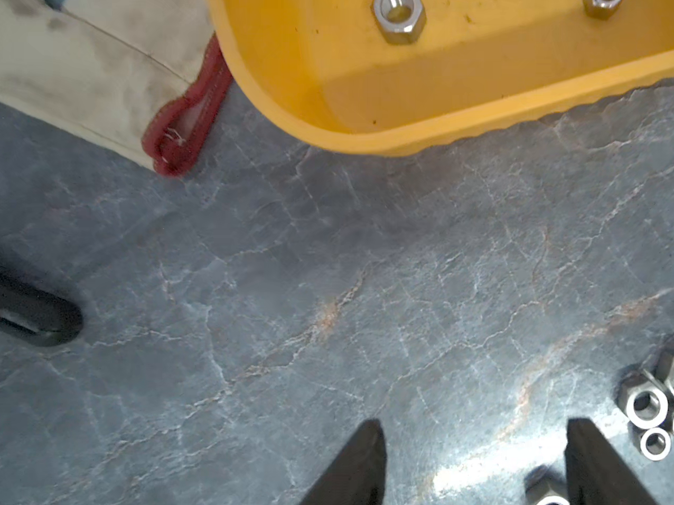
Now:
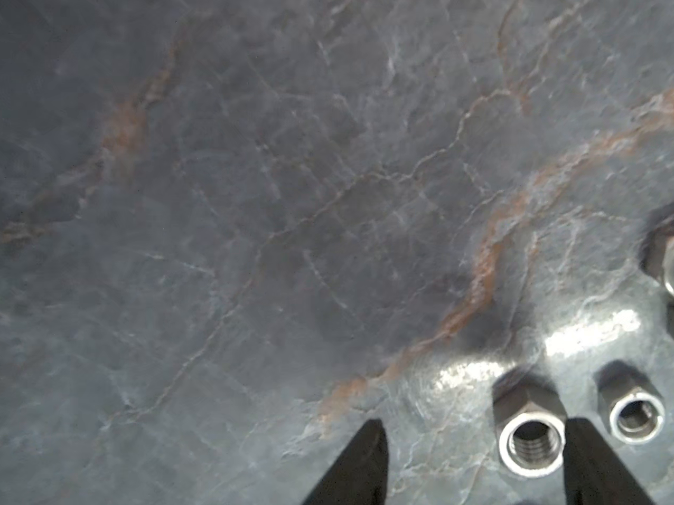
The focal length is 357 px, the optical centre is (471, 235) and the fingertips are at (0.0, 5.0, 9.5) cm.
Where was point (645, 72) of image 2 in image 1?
[610, 294]
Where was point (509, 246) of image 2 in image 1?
[537, 387]
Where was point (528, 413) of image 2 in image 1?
[549, 497]
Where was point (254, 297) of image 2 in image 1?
[384, 415]
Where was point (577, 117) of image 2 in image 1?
[575, 316]
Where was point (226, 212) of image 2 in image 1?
[375, 363]
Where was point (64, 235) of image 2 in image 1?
[280, 374]
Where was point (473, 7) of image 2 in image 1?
[519, 260]
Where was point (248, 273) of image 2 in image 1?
[383, 399]
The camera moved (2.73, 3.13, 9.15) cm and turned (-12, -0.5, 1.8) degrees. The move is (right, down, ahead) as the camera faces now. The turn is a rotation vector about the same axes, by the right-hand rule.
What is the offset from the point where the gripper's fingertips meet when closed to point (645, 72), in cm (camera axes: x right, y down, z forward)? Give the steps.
Same point in image 1: (610, 294)
Lens distortion: small, but non-square pixels can throw off triangulation
Estimated depth ≈ 10.4 cm
Right of the camera ≈ 5.1 cm
Down from the camera ≈ -4.5 cm
From the fingertips = (right, down, depth) - fingertips = (5.1, -4.5, 10.4) - (0.0, 5.0, 9.5) = (5.1, -9.5, 0.9) cm
Between the fingers? no
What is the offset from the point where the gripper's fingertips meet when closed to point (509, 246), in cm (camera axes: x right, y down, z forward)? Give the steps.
Same point in image 1: (537, 387)
Lens distortion: small, but non-square pixels can throw off triangulation
Estimated depth ≈ 11.3 cm
Right of the camera = (x - centre x) · depth / focal length = (509 - 471) · 11.3 / 357 = 1.2 cm
Down from the camera = (y - centre y) · depth / focal length = (246 - 235) · 11.3 / 357 = 0.3 cm
From the fingertips = (right, down, depth) - fingertips = (1.2, 0.3, 11.3) - (0.0, 5.0, 9.5) = (1.2, -4.7, 1.8) cm
Between the fingers? no
